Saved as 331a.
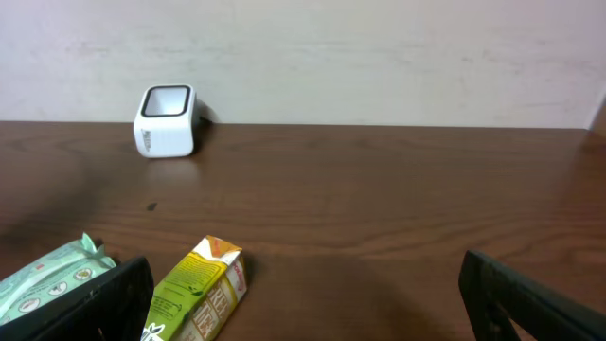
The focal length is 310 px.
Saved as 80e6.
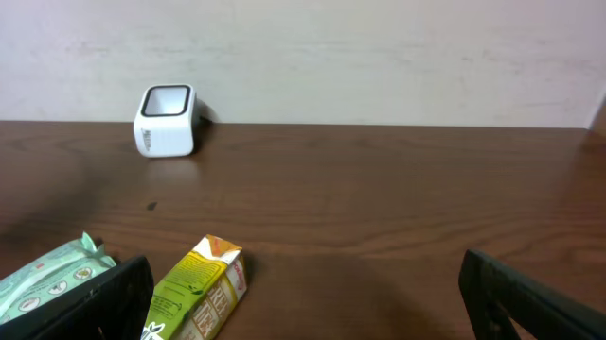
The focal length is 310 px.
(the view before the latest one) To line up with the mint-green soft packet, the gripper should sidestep left.
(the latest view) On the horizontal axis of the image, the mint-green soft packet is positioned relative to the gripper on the left.
